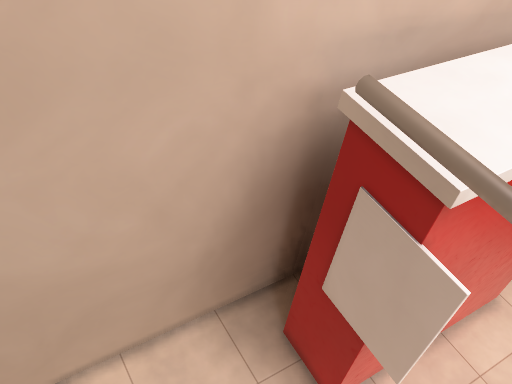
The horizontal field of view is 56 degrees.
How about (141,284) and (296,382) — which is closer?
(141,284)

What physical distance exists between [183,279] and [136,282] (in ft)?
0.472

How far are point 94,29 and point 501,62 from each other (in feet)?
2.643

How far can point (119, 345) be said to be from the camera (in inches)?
51.94

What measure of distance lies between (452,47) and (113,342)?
1.171 meters

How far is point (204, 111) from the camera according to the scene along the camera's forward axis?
0.908 m

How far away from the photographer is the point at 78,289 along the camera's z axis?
1.063m

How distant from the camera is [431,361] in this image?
144.8 centimetres

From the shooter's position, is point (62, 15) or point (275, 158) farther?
point (275, 158)

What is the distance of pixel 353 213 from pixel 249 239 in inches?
16.44

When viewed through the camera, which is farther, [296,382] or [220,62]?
[296,382]

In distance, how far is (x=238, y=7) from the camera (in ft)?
2.605

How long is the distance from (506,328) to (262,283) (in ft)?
2.652

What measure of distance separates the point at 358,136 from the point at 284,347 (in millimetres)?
786

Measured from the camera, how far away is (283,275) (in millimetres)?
1580

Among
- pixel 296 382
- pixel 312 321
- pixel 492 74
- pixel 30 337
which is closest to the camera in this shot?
pixel 492 74

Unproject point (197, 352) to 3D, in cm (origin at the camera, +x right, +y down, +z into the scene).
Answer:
(-16.8, 46.2, 138.2)

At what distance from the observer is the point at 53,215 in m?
0.881

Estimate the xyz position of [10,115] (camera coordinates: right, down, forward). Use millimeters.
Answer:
(-362, -113, 709)

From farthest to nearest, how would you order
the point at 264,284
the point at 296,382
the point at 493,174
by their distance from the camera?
the point at 264,284, the point at 296,382, the point at 493,174

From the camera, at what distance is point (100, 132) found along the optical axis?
0.814 meters

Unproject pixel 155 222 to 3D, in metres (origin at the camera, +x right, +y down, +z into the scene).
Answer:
(-0.220, 0.067, 1.050)

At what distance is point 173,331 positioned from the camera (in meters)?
1.419
